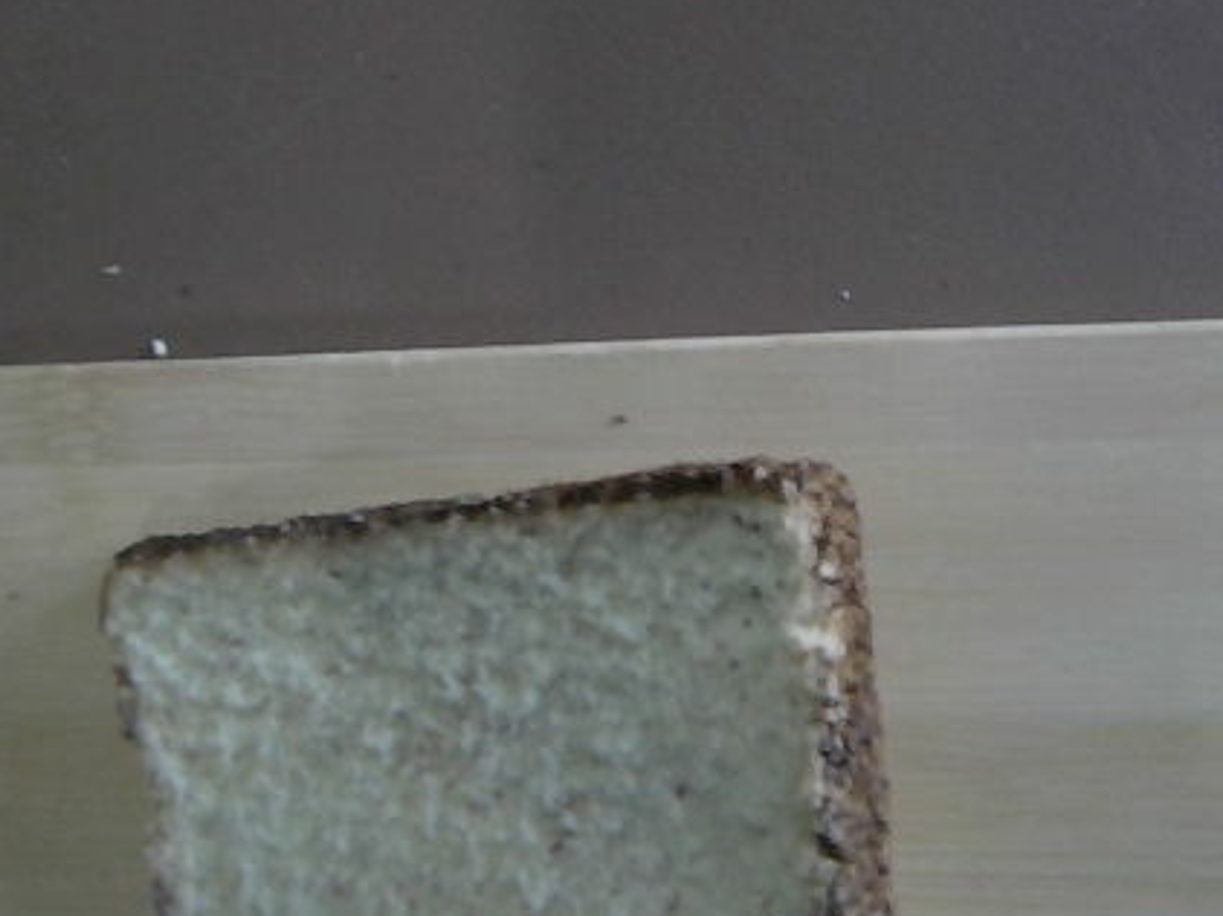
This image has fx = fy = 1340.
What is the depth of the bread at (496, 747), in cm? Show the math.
Actual span ≈ 9.7 cm
Endpoints: (152, 790), (880, 701)
Span in pixels = √((880 − 152)² + (790 − 701)²) = 733 px
Distance from the camera = focal length × actual span / span in pixels = 1340 × 9.7 / 733 = 17.7 cm
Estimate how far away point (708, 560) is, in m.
0.162
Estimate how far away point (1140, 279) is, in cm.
20.8
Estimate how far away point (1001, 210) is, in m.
0.211
